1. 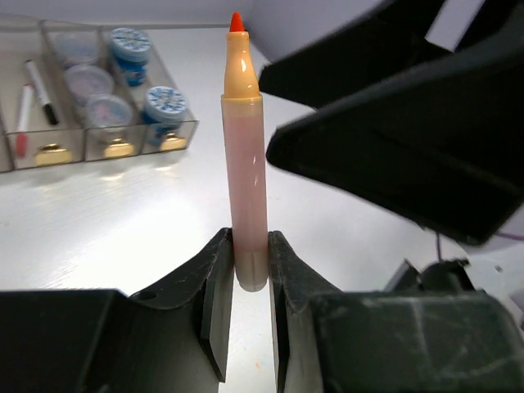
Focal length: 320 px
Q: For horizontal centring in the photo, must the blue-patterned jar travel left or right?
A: right
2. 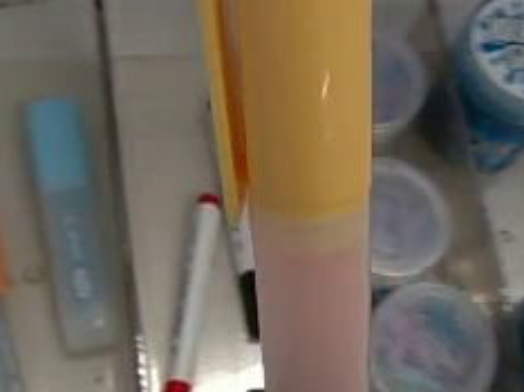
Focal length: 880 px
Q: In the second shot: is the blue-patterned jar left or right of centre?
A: right
